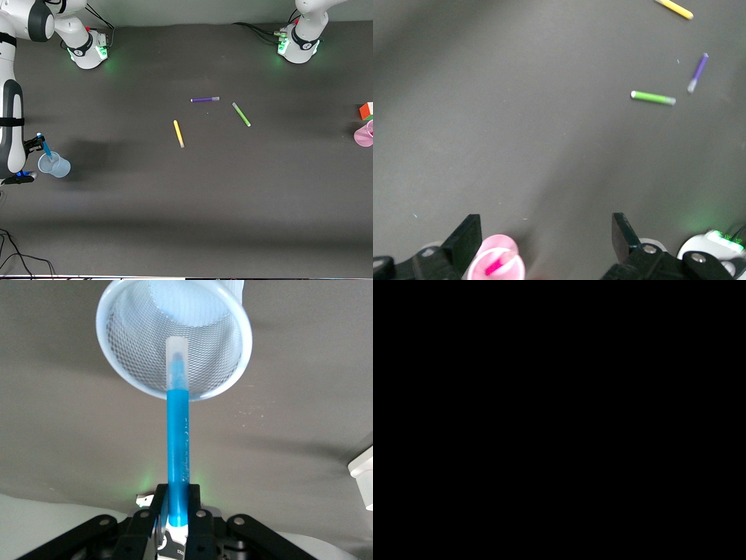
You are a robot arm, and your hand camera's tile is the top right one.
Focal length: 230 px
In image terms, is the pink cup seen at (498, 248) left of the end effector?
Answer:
yes
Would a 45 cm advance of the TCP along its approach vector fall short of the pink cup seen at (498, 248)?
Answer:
no
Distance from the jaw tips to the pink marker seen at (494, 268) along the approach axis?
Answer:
23.4 cm
